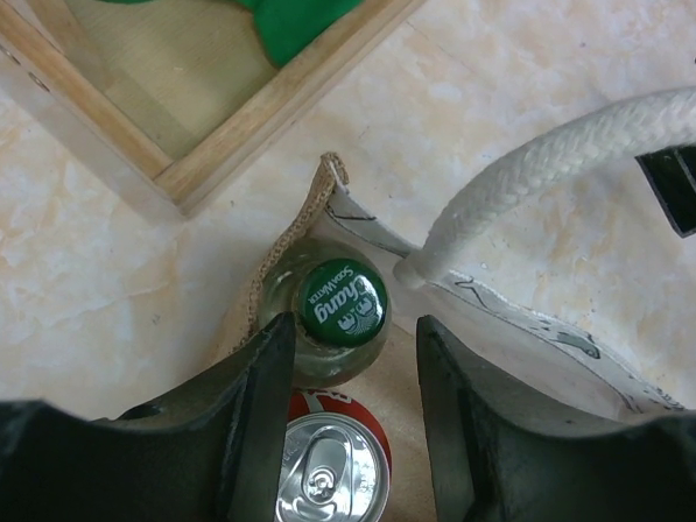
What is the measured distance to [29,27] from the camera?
0.776 ft

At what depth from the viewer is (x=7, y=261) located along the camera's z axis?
268 millimetres

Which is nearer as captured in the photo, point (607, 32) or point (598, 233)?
point (598, 233)

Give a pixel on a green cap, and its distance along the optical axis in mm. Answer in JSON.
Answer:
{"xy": [342, 303], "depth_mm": 130}

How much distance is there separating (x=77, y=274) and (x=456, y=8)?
0.331 meters

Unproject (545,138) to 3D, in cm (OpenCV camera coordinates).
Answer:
(3.8, -2.4, 8.8)

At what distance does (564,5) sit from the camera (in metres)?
0.376

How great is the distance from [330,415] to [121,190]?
20.2 centimetres

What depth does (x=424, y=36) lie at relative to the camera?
13.58 inches

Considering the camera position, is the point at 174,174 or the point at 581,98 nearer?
the point at 174,174

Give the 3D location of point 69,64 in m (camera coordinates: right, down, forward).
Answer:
(-0.146, -0.103, 0.240)

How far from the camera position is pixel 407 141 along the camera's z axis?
0.329 m

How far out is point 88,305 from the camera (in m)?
0.272

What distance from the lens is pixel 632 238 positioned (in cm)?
35.5

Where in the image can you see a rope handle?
(534, 163)

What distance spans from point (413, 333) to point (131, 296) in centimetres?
17.9

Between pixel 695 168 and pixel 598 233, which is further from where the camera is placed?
pixel 598 233

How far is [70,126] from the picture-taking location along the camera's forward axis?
286 mm

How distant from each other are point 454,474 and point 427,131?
0.281m
